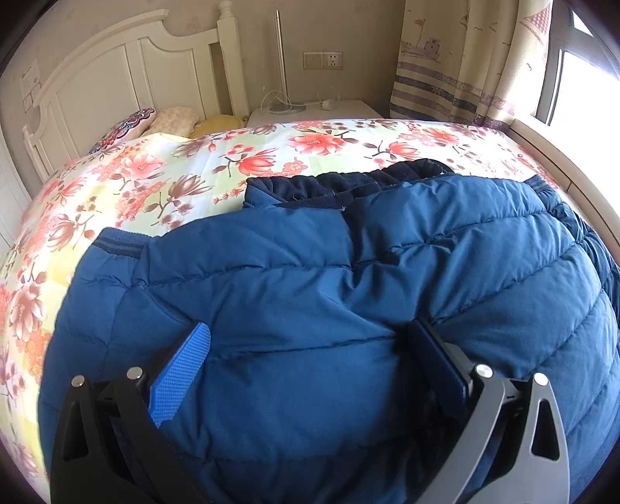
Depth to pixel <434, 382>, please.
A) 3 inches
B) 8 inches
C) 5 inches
A
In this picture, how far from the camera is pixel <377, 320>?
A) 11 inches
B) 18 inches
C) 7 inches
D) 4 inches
D
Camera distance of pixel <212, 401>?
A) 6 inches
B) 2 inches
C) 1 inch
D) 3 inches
D
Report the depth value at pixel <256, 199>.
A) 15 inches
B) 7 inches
B
